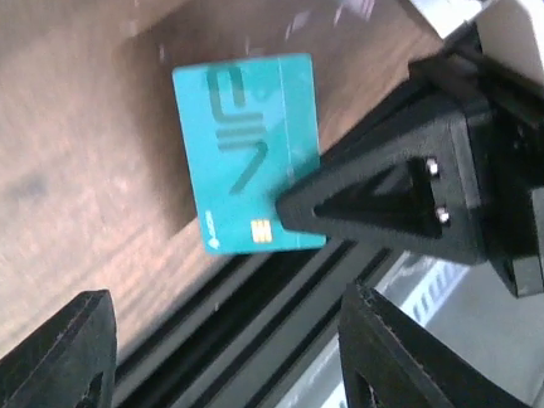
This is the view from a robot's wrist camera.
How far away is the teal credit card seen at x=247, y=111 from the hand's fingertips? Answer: about 111 millimeters
